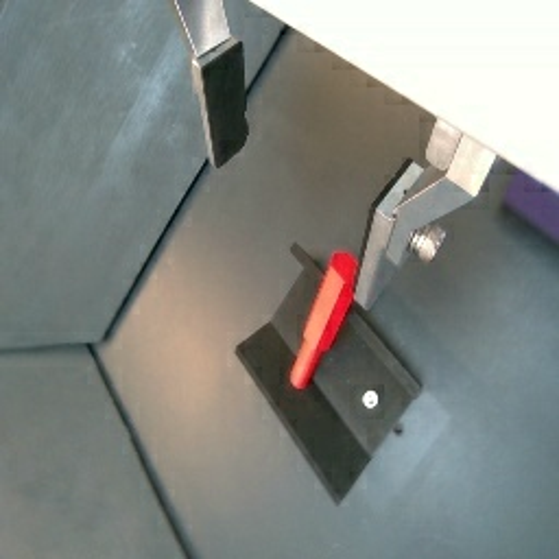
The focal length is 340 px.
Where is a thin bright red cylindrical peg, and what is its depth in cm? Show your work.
Location: (335, 298)
Opposite edges: (299, 386), (351, 254)
Span in the image = √((351 - 299)² + (386 - 254)²) = 142 px
Physical span ≈ 9.8 cm
Distance = focal length × physical span / span in the image = 340 × 9.8 / 142 = 23.5 cm
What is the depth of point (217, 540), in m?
0.312
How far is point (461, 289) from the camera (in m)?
0.259
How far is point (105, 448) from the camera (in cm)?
34.8
